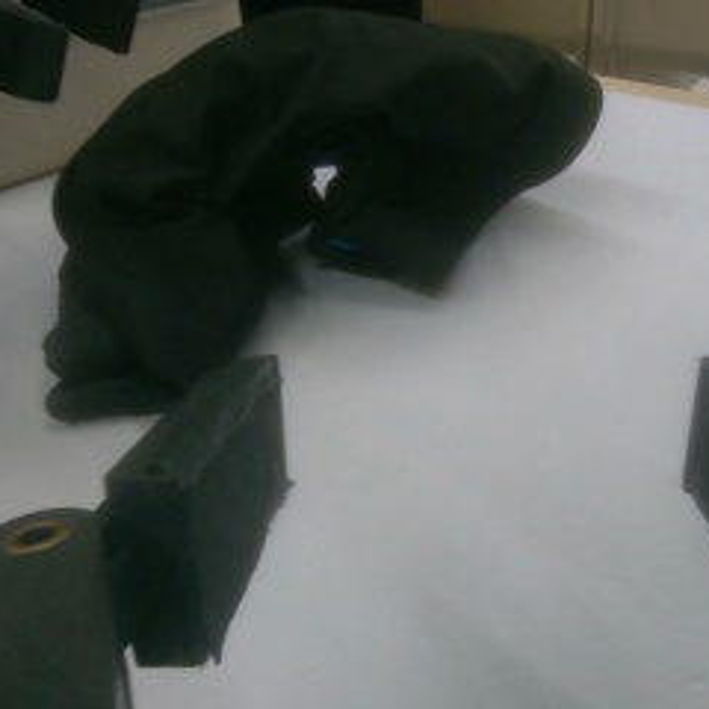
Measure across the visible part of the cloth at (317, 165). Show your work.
True size ≈ 20.4 cm
Edge pixels: (61, 278), (565, 58)
Size in the image = √((565 − 61)² + (278 − 58)²) = 550 px
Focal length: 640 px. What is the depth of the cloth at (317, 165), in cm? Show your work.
Depth = focal length × true size ÷ size in the image = 640 × 20.4 ÷ 550 = 23.7 cm
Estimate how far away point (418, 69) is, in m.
0.231
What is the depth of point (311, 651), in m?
0.148
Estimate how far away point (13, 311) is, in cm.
26.8
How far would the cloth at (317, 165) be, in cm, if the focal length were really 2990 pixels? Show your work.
Depth = focal length × true size ÷ size in the image = 2990 × 20.4 ÷ 550 = 110.9 cm
